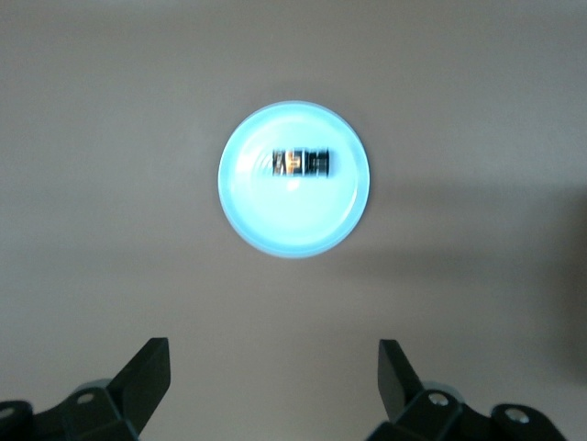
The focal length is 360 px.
Before I pick it up, is the light blue plate wider than 9 cm? Yes or no?
yes
